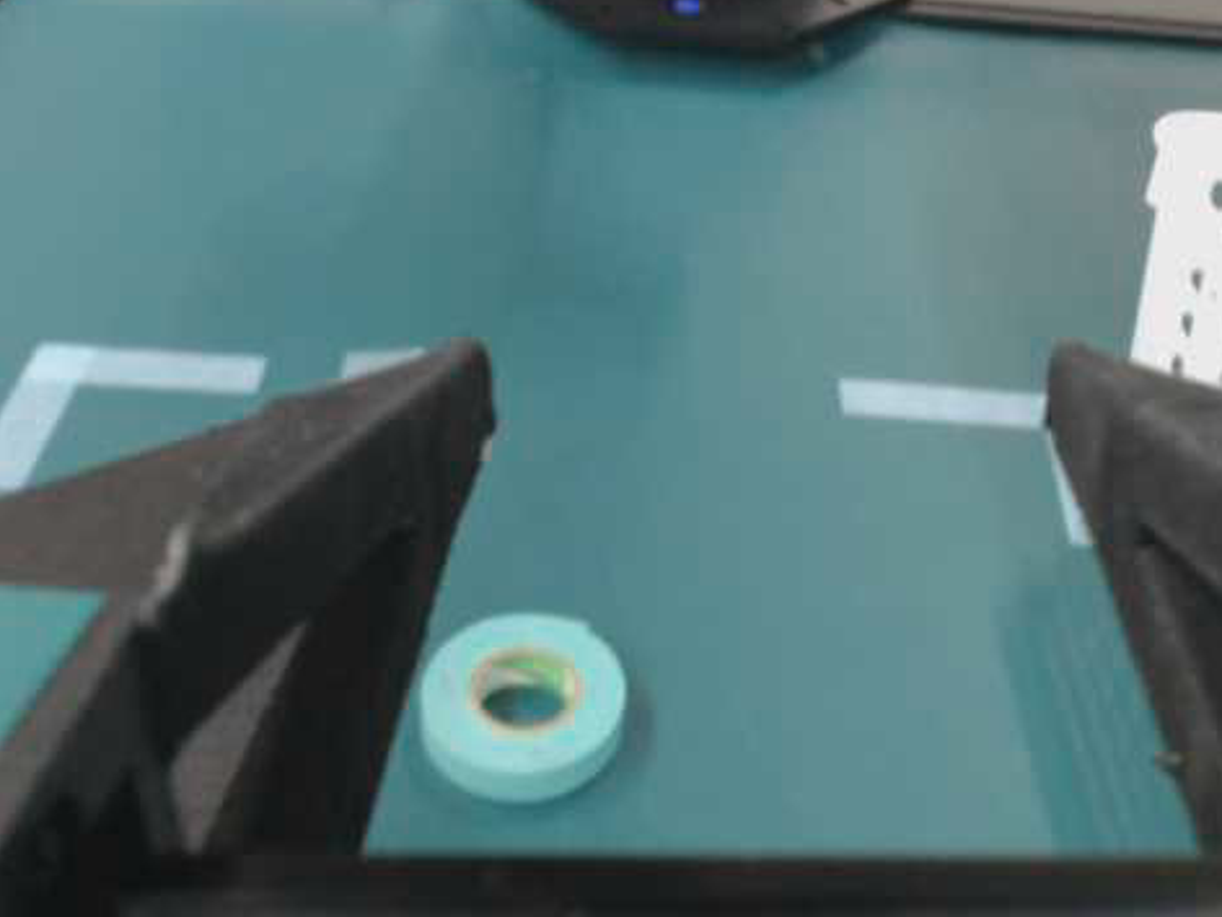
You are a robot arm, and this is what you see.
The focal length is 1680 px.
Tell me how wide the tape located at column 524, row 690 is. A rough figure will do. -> Probably around 5 cm.
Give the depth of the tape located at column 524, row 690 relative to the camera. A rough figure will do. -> The tape located at column 524, row 690 sits about 45 cm away.
